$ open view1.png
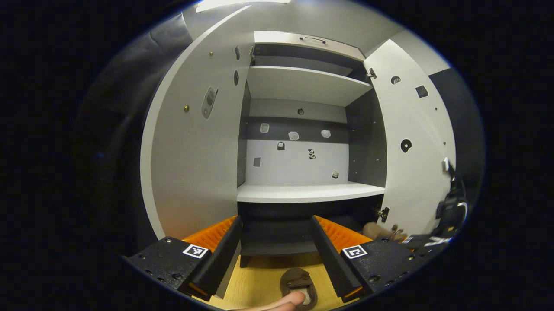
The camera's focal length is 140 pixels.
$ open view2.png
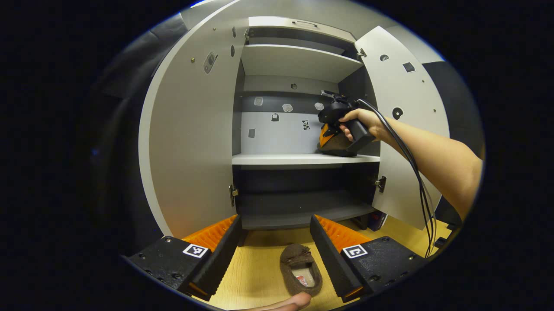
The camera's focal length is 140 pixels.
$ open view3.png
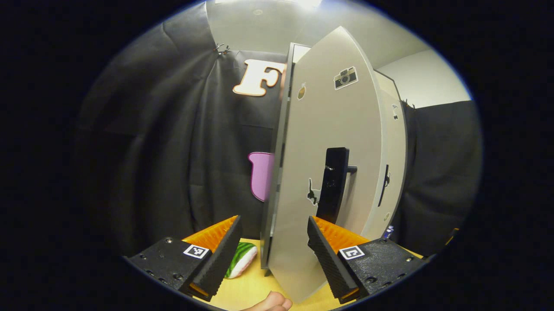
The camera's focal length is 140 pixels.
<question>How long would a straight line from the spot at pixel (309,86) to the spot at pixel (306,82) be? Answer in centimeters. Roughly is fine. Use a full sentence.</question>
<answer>The 3D distance between the spot at pixel (309,86) and the spot at pixel (306,82) comes to 3 cm.</answer>
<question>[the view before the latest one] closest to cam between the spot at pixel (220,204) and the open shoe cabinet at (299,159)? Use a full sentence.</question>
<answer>Weighing the spot at pixel (220,204) against the open shoe cabinet at (299,159) for camera distance, the nearer is the spot at pixel (220,204).</answer>
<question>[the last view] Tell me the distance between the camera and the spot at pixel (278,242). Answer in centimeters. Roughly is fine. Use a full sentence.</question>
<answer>The spot at pixel (278,242) is at a depth of 30 cm.</answer>
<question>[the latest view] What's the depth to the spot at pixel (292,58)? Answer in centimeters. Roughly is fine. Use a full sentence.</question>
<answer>The depth of the spot at pixel (292,58) is 36 cm.</answer>
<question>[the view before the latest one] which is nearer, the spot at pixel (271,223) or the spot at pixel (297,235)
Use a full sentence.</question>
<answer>Depth-wise, of the spot at pixel (271,223) and the spot at pixel (297,235), the nearer is the spot at pixel (271,223).</answer>
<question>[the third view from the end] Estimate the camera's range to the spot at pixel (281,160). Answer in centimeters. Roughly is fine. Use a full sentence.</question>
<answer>The spot at pixel (281,160) has a depth from the camera of 58 cm.</answer>
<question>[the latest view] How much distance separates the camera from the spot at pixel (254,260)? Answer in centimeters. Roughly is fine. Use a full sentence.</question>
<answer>The distance from the camera to the spot at pixel (254,260) is 47 cm.</answer>
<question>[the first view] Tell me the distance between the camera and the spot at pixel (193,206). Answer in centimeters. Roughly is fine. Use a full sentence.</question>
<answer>The scene depth at the spot at pixel (193,206) is 12 cm.</answer>
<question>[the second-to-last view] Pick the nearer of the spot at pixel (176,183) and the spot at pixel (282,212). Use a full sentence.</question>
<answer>For the spot at pixel (176,183) versus the spot at pixel (282,212), closer to the camera is the spot at pixel (176,183).</answer>
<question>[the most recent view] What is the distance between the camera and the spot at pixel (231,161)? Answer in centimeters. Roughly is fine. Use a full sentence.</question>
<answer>Measured from the camera, the spot at pixel (231,161) is 67 cm away.</answer>
